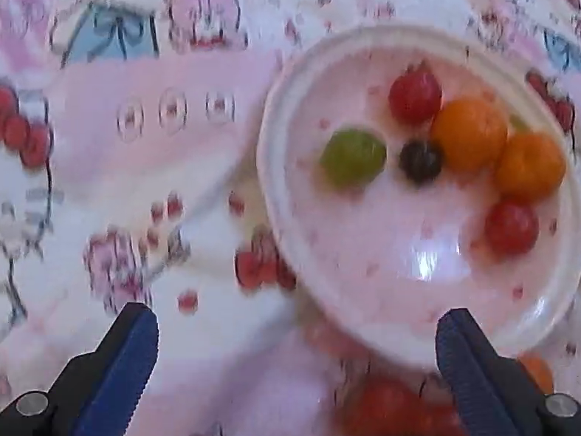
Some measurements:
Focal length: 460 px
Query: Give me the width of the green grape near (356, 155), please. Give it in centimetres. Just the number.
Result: 3.2
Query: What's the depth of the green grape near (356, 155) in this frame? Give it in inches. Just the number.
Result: 8.5
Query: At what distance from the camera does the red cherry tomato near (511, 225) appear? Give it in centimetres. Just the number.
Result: 22.5
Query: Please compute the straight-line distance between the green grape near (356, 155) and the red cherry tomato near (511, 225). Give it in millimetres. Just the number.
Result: 95
